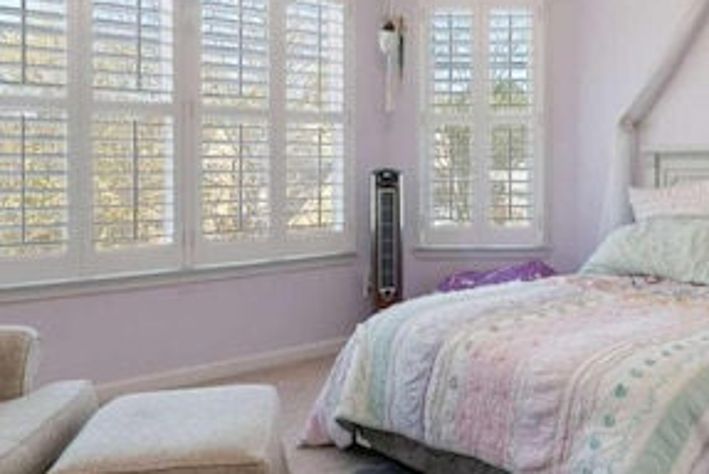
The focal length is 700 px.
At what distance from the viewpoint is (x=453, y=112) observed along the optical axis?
4.75 m

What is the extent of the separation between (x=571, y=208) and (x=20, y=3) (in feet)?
11.2

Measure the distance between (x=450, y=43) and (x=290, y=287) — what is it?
1.93m

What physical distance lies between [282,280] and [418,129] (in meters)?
1.33

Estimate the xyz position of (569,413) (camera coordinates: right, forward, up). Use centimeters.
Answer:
(65, 208, -52)

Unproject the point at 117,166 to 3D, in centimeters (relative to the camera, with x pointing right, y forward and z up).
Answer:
(-121, 403, 40)

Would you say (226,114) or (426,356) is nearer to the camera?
(426,356)

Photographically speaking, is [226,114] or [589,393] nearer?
[589,393]

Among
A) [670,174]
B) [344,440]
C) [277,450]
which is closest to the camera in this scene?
[277,450]

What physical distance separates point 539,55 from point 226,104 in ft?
6.80

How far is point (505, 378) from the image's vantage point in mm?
2311

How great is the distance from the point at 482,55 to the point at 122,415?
324 centimetres

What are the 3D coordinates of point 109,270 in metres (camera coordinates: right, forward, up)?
(-1.23, 4.08, -0.15)

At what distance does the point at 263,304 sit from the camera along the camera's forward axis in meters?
4.55

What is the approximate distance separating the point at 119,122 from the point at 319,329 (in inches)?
69.3

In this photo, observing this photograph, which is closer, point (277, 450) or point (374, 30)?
point (277, 450)

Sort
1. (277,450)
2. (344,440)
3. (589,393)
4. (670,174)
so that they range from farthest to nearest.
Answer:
(670,174)
(344,440)
(277,450)
(589,393)

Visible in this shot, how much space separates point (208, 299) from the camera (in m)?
4.37

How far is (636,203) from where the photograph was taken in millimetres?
3995

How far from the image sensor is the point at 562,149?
4698 mm

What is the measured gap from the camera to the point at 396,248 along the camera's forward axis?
460 centimetres

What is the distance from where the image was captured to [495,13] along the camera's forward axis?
15.2 feet

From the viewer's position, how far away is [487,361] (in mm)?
2394
